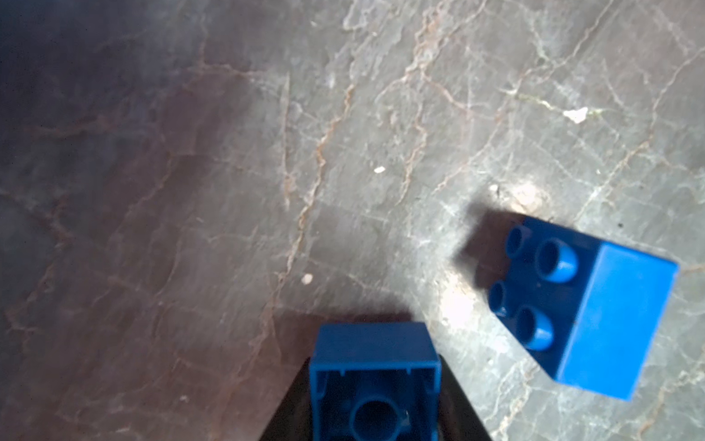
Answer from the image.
Operator: Need depth of the point at x=204, y=359 from the camera. No need to be exact. Reply in plain English.
Robot: The distance from the camera to the point at x=204, y=359 is 10 cm.
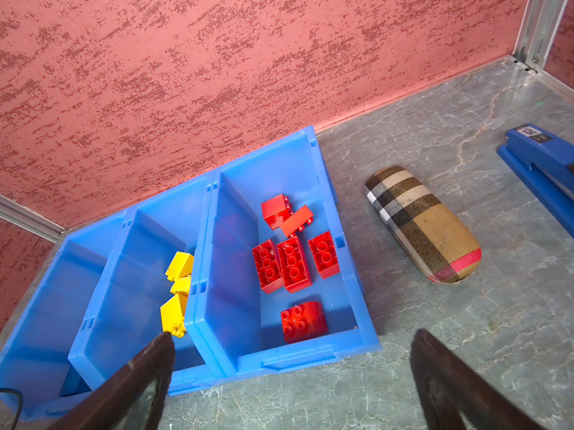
Operator: Need depth of the point at x=47, y=215 from the camera. No need to be exact. Reply in plain English.
Robot: The distance from the camera to the point at x=47, y=215 is 70 cm.
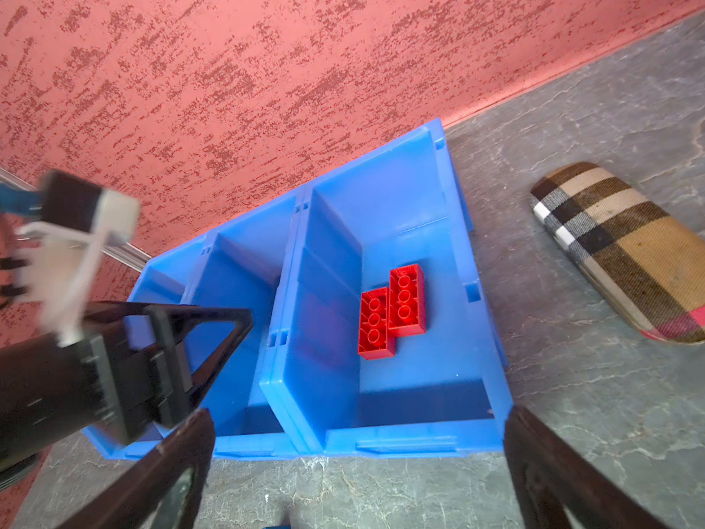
Operator: Need depth of the point at x=24, y=18 from the camera. No need to be exact. Reply in plain English.
Robot: The distance from the camera to the point at x=24, y=18 is 38 cm.
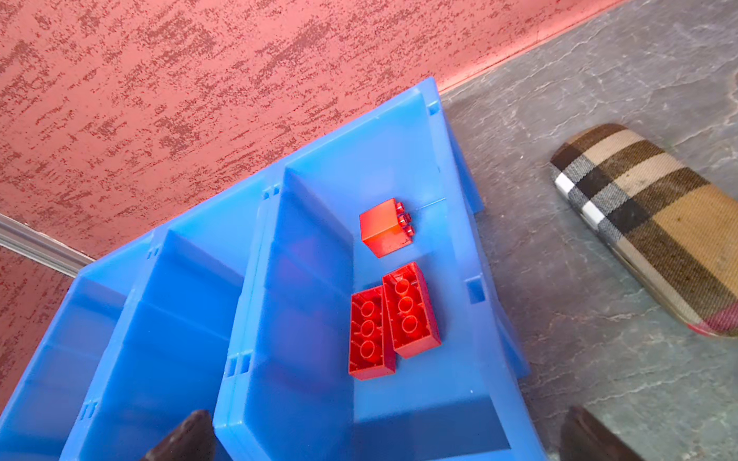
Operator: Need depth of the point at x=599, y=346 from the camera. No need to be exact. Reply in plain English.
Robot: The distance from the camera to the point at x=599, y=346 is 22 cm.
